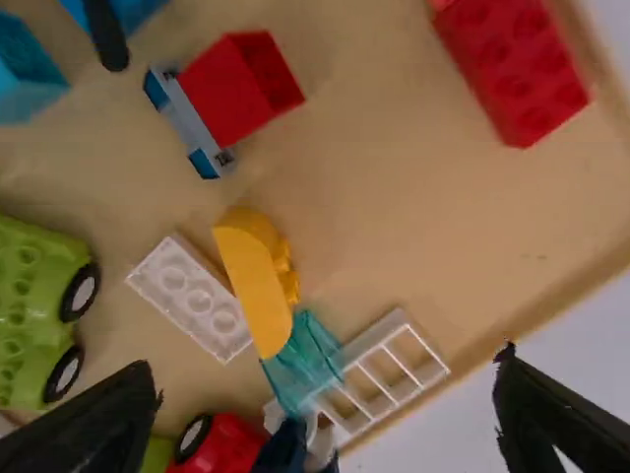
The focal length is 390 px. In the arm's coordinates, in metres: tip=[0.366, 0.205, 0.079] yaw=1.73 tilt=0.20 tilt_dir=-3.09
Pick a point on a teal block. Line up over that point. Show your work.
Teal block: at (305, 367)
Where the gripper would land: (320, 257)
Error right in the picture ≈ -0.008 m
Error up in the picture ≈ -0.050 m
Picture right, in the arm's axes = (cos(yaw), sin(yaw)) = (cos(1.73), sin(1.73)) = (-0.159, 0.987)
Picture up, in the arm's axes = (-sin(yaw), cos(yaw)) = (-0.987, -0.159)
Move = error right × picture right + error up × picture up = -0.008 × (-0.159, 0.987) + (-0.050) × (-0.987, -0.159) = (0.051, 0.000) m
New position = tip + move = (0.366, 0.205) + (0.051, 0.000) = (0.417, 0.205) m
Distance to move = √(0.051² + 0.000²) = 0.051 m
Lined up before moving (within 0.02 m)? 0.051 ≥ 0.02, so no
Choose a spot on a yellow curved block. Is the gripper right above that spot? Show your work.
Yellow curved block: at (254, 286)
Where the gripper would land: (320, 257)
Error right in the picture ≈ -0.029 m
Error up in the picture ≈ -0.002 m
Picture right, in the arm's axes = (cos(yaw), sin(yaw)) = (cos(1.73), sin(1.73)) = (-0.159, 0.987)
Picture up, in the arm's axes = (-sin(yaw), cos(yaw)) = (-0.987, -0.159)
Move = error right × picture right + error up × picture up = -0.029 × (-0.159, 0.987) + (-0.002) × (-0.987, -0.159) = (0.007, -0.028) m
New position = tip + move = (0.366, 0.205) + (0.007, -0.028) = (0.373, 0.177) m
Distance to move = √(0.007² + (-0.028)²) = 0.029 m
Lined up (within 0.02 m)? 0.029 ≥ 0.02, so no
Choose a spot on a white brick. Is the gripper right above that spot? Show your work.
White brick: at (193, 298)
Where the gripper would land: (320, 257)
Error right in the picture ≈ -0.061 m
Error up in the picture ≈ -0.015 m
Picture right, in the arm's axes = (cos(yaw), sin(yaw)) = (cos(1.73), sin(1.73)) = (-0.159, 0.987)
Picture up, in the arm's axes = (-sin(yaw), cos(yaw)) = (-0.987, -0.159)
Move = error right × picture right + error up × picture up = -0.061 × (-0.159, 0.987) + (-0.015) × (-0.987, -0.159) = (0.025, -0.058) m
New position = tip + move = (0.366, 0.205) + (0.025, -0.058) = (0.391, 0.147) m
Distance to move = √(0.025² + (-0.058)²) = 0.063 m
Lined up (within 0.02 m)? 0.063 ≥ 0.02, so no
